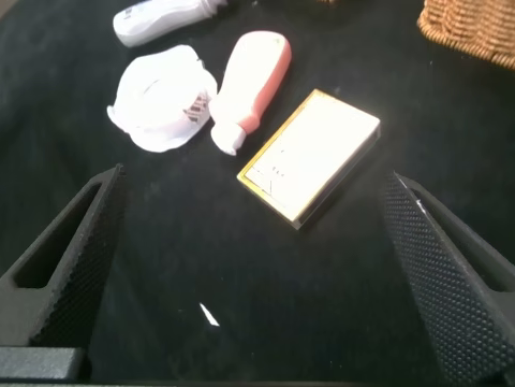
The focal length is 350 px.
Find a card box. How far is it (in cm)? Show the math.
Location: (312, 156)
Opposite edges: (266, 203), (353, 107)
Size in the image = √((353 − 266)² + (203 − 107)²) = 130 px
Physical size ≈ 9.5 cm
Distance = focal length × physical size ÷ size in the image = 350 × 9.5 ÷ 130 = 25.6 cm
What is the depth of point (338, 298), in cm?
22.6
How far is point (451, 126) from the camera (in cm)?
23.8
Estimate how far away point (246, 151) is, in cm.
30.1
